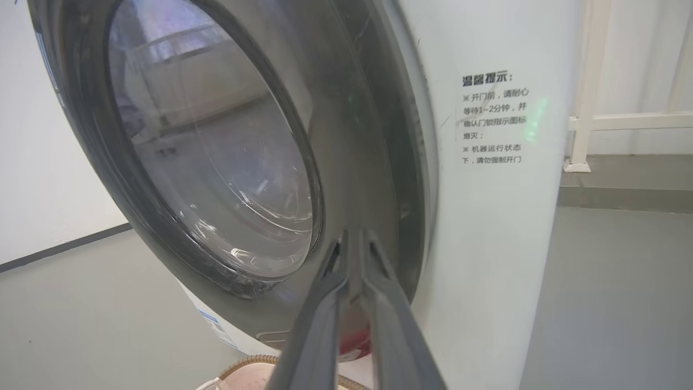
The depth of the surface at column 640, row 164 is 70 centimeters.
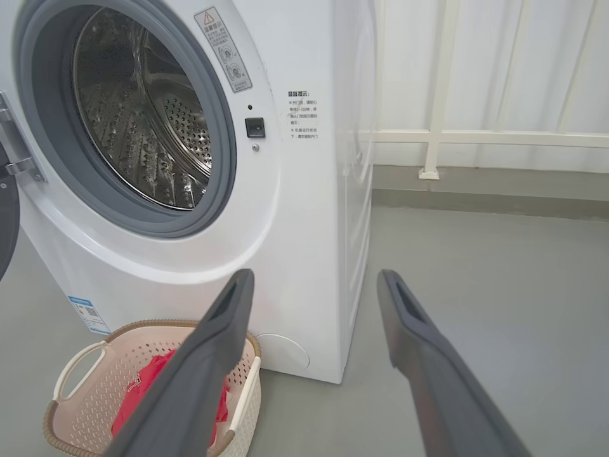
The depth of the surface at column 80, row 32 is 39 centimeters.
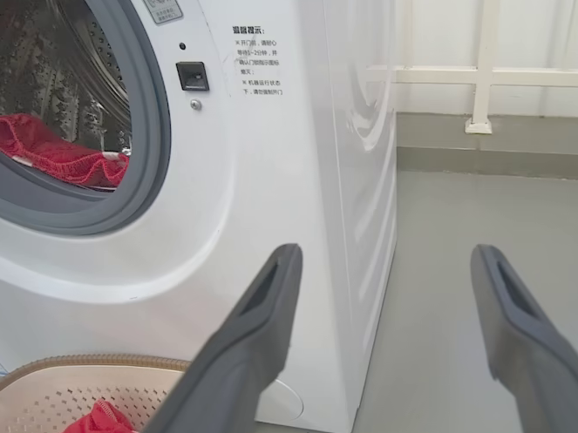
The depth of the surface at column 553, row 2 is 80 centimeters.
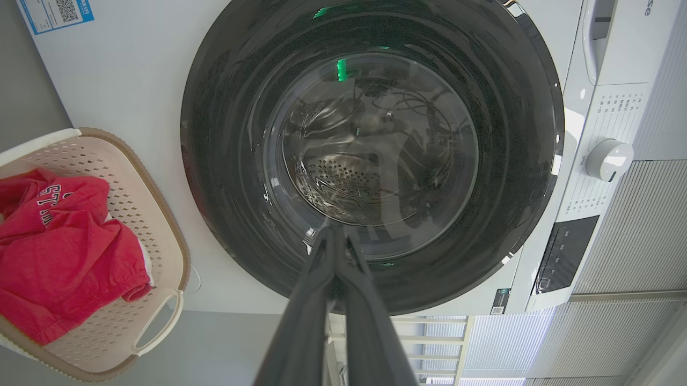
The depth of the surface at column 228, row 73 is 27 centimeters.
